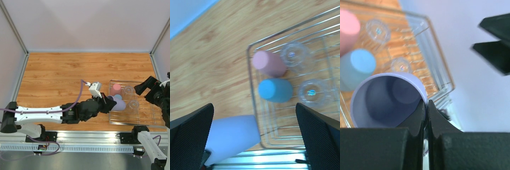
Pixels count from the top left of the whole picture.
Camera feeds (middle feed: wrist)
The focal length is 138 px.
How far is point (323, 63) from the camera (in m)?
0.41
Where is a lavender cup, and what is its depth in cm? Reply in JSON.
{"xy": [234, 136], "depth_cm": 23.9}
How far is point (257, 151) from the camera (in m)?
0.50
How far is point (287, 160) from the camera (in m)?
0.44
